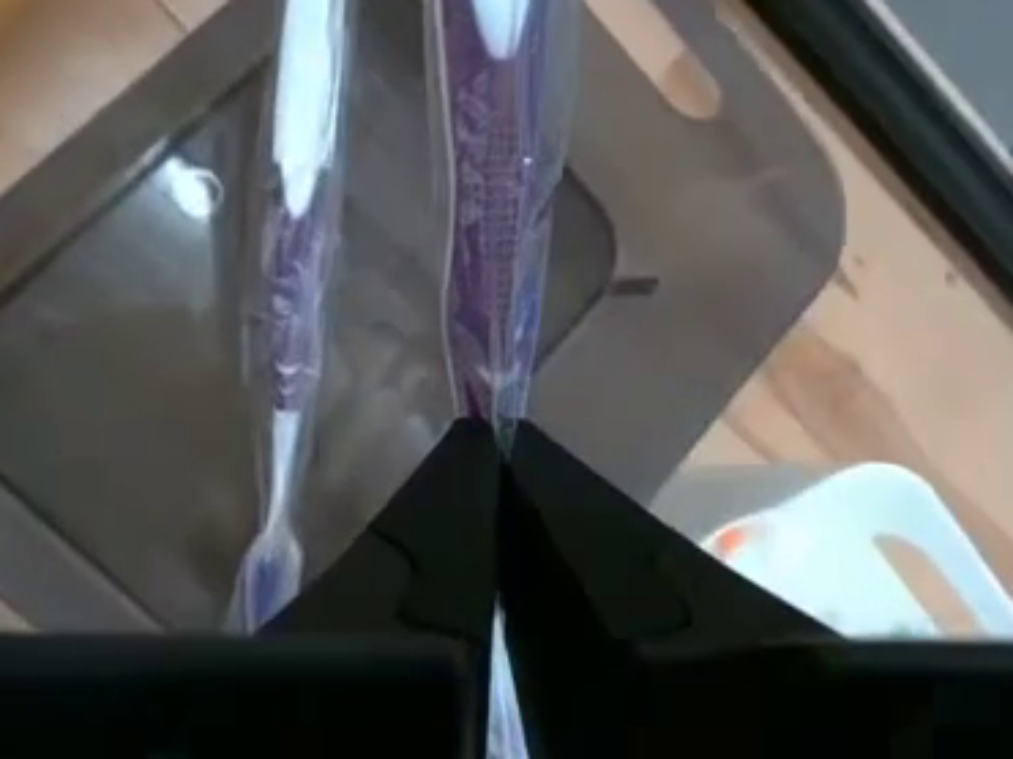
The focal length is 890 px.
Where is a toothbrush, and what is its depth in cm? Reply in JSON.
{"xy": [304, 208], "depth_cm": 20.3}
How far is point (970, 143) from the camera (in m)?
0.31
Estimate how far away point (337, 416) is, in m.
0.25
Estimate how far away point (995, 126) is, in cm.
150.9
